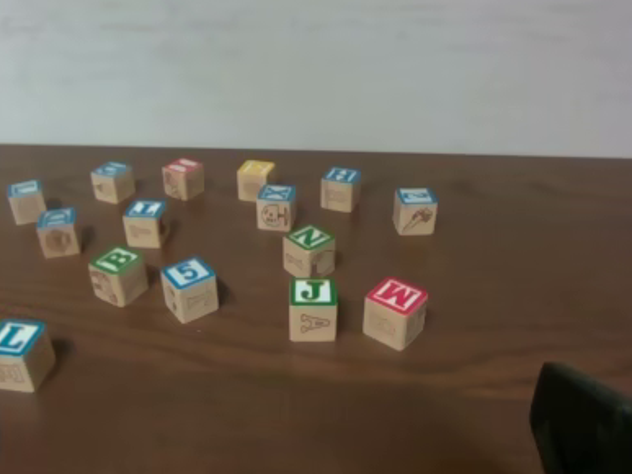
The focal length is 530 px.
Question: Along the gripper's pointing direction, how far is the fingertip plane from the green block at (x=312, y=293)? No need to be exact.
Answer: 22 centimeters

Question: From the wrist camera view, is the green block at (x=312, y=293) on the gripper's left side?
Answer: Nope

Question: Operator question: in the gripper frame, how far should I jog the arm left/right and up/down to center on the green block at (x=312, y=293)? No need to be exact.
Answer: Right by 4 centimeters; down by 11 centimeters

